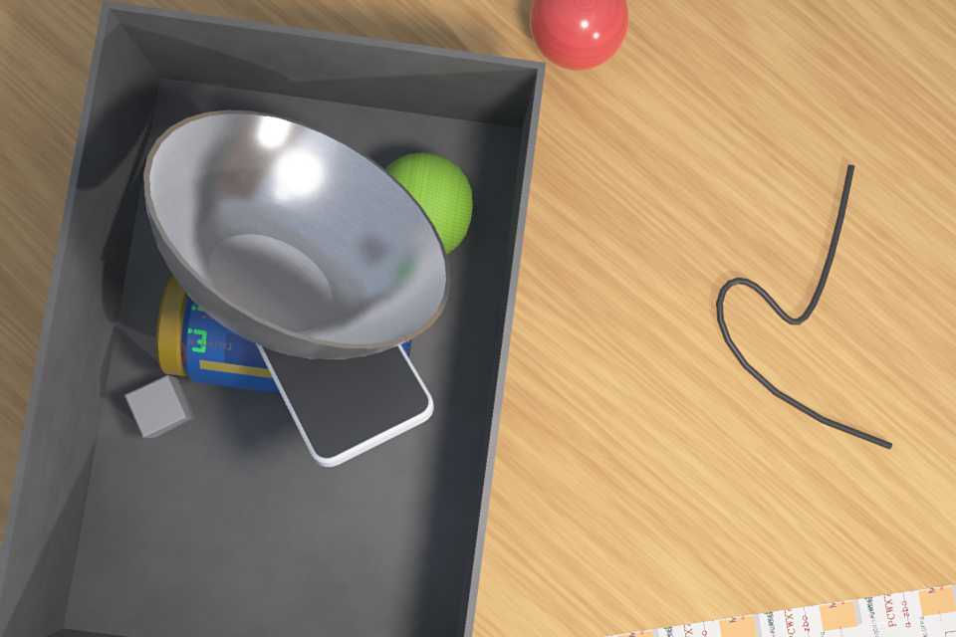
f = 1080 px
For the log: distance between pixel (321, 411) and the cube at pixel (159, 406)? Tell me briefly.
Just about 0.144 m.
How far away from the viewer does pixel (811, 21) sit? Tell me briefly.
Maybe 0.767 m.
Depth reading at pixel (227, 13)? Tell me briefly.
0.751 m or so.
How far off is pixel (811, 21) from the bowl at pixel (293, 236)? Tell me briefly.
roughly 0.402 m
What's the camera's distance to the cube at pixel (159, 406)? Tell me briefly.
Looks like 0.684 m.
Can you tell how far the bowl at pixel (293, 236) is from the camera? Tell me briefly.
About 0.647 m from the camera.
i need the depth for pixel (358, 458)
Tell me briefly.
The depth is 0.714 m.
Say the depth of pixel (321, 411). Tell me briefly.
I'd say 0.597 m.
